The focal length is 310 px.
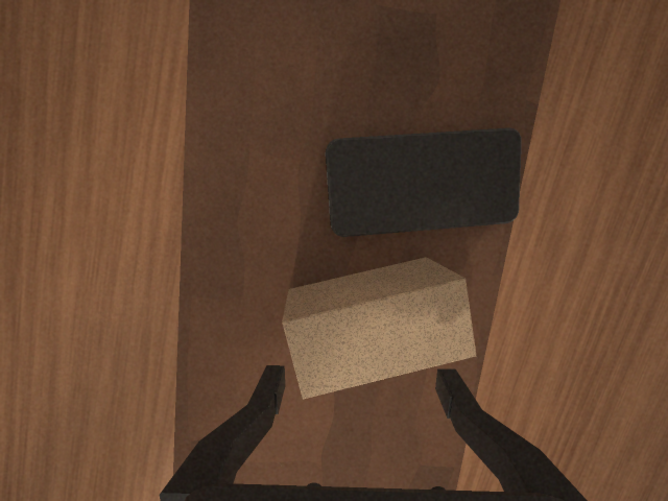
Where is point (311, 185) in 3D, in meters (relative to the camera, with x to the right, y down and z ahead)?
(-0.017, -0.050, 0.240)

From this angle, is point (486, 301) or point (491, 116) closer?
point (491, 116)

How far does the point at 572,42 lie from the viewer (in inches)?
9.33

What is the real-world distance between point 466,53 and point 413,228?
13.4cm

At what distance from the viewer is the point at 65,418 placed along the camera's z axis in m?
0.257

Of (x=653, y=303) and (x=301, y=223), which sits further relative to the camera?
(x=653, y=303)

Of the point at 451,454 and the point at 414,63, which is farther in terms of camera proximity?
the point at 451,454

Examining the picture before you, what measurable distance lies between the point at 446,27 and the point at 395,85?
54 millimetres

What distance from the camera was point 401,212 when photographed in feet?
0.790

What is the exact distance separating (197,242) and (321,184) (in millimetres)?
106

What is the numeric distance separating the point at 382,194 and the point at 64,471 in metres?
0.354

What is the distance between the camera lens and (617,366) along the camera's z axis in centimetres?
29.2

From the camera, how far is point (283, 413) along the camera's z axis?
272 mm

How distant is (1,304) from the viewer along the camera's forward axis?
23.7 centimetres

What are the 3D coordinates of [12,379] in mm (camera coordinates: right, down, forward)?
(-257, 103, 248)

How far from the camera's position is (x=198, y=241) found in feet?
0.789

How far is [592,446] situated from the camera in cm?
30.6
